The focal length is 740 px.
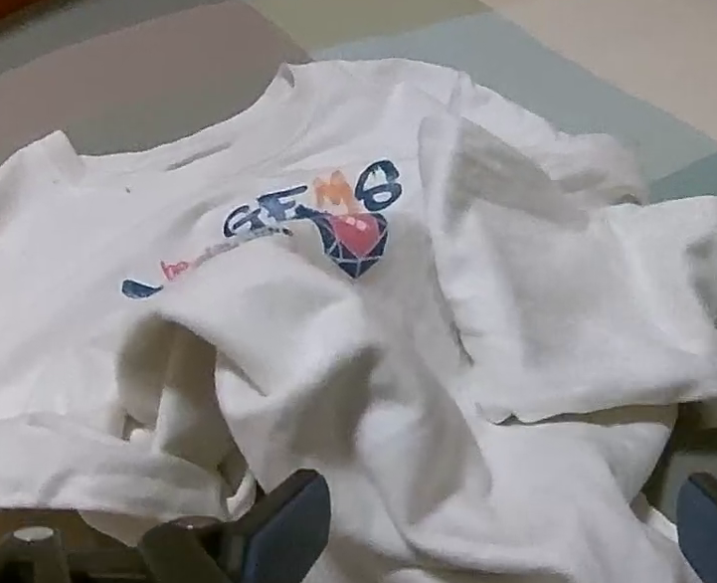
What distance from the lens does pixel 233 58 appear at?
1.644ft

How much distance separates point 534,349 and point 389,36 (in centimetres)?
35.7

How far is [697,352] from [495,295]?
7.6 cm

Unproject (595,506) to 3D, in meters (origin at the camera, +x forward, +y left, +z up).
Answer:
(0.196, -0.066, -0.062)

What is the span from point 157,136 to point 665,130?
31.8cm

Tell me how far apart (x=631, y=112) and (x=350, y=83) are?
0.186 metres

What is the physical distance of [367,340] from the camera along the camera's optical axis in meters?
0.187

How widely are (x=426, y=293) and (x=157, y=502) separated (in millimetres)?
112

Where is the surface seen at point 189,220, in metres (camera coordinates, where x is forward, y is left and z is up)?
(0.358, 0.084, 0.035)

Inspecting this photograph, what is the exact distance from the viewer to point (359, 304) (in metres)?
0.194

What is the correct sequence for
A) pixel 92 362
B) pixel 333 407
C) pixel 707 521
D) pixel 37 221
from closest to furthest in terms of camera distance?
1. pixel 707 521
2. pixel 333 407
3. pixel 92 362
4. pixel 37 221

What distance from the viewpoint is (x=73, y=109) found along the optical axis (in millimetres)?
455

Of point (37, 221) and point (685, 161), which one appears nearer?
point (37, 221)

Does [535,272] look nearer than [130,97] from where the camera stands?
Yes

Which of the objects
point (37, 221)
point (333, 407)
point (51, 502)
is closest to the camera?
point (333, 407)

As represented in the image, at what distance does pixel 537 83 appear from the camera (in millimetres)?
483

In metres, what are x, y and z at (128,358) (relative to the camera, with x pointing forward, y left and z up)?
(0.224, 0.073, -0.020)

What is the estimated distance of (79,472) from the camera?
21.2 cm

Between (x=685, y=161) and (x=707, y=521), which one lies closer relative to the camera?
(x=707, y=521)

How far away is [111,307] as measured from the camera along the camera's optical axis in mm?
317

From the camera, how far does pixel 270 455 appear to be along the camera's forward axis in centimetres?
18.4

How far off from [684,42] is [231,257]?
0.499 m

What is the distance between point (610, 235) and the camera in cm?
28.1
